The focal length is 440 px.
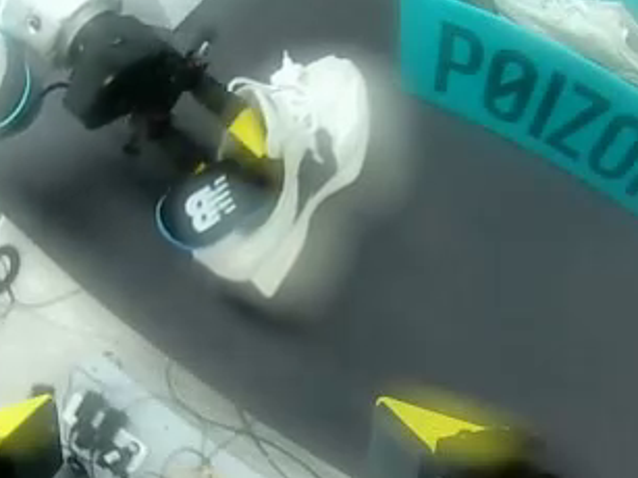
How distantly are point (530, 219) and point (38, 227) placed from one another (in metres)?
0.604

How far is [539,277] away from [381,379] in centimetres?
19.5

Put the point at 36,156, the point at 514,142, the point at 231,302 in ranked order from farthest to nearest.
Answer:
1. the point at 36,156
2. the point at 514,142
3. the point at 231,302

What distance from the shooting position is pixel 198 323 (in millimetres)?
430

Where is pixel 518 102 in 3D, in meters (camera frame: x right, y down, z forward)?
(0.219, -0.141, 0.421)

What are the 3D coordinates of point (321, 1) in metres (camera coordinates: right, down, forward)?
(0.019, -0.356, 0.596)

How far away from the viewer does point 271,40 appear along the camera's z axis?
571mm

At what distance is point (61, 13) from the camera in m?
0.283

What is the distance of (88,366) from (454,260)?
107.2 centimetres

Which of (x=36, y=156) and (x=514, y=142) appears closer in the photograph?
(x=514, y=142)

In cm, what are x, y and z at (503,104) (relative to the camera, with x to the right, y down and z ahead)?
(20.9, -14.3, 43.8)

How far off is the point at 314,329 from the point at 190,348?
12.8cm

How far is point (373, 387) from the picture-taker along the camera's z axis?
0.394 metres

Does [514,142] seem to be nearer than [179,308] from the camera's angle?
No

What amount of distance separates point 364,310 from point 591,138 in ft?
0.999

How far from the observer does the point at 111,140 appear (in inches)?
21.07

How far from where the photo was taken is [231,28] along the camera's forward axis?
592 millimetres

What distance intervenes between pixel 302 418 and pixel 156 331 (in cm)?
17.7

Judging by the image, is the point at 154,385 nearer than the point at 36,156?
No

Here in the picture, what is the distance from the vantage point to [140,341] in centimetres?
116.2

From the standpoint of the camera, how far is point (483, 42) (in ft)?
1.256

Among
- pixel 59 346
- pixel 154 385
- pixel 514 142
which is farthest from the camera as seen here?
pixel 59 346

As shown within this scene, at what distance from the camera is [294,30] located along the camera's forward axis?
57.5 centimetres
